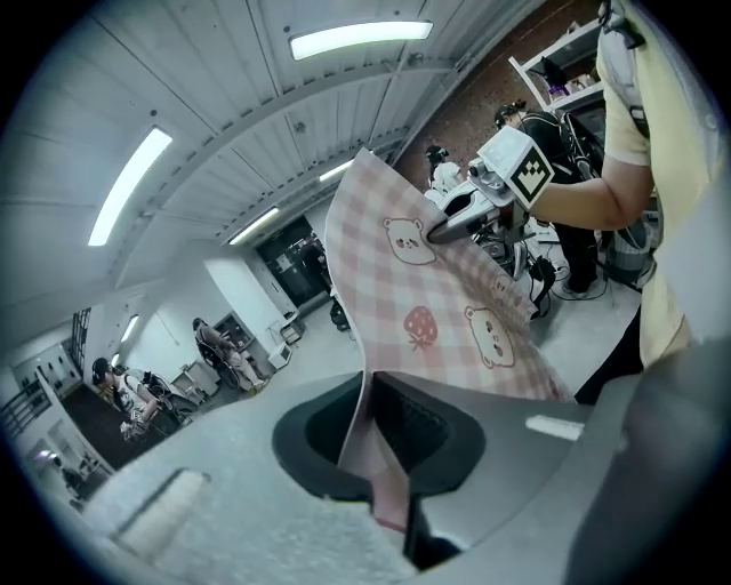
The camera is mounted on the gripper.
What distance separates pixel <310, 137> from the camera? -> 2.03 meters
how far behind pixel <361, 317>, depth-wise, is pixel <266, 363>? -> 2.60 meters
is pixel <439, 240> behind pixel <296, 136> depth-wise -> no
